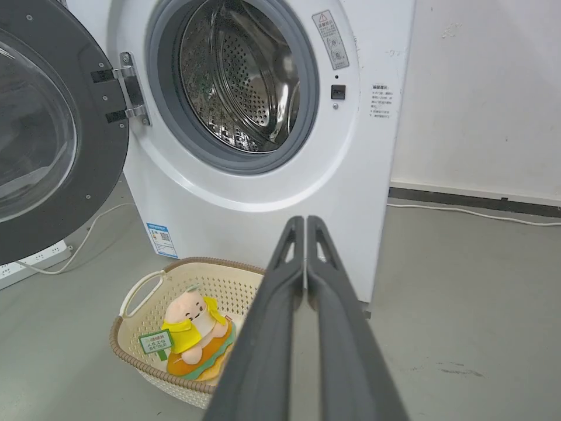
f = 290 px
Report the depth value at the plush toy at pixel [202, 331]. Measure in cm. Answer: around 51.6cm
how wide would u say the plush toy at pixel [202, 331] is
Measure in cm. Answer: around 13.1cm
